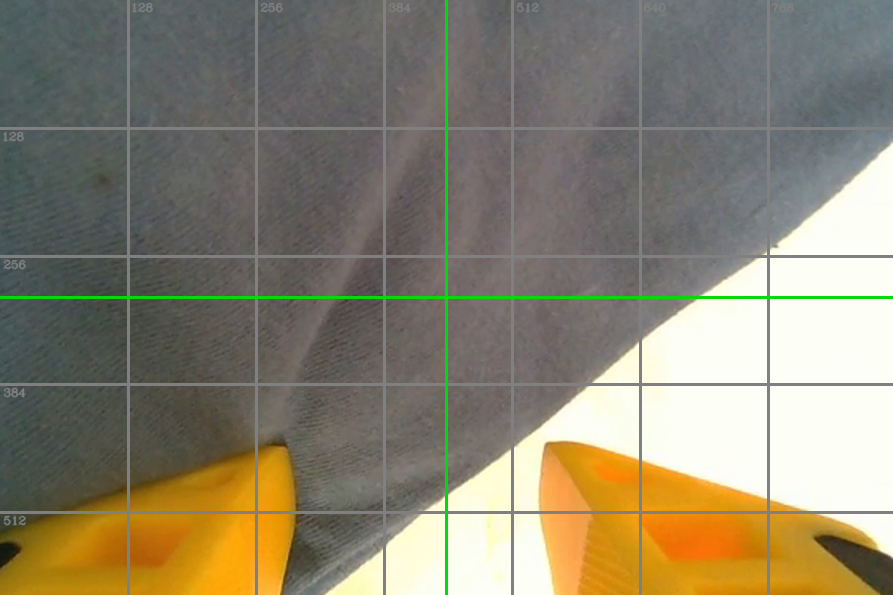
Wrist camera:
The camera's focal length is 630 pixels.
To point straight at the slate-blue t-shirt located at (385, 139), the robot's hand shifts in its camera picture up.
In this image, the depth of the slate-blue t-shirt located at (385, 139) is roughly 0.09 m.
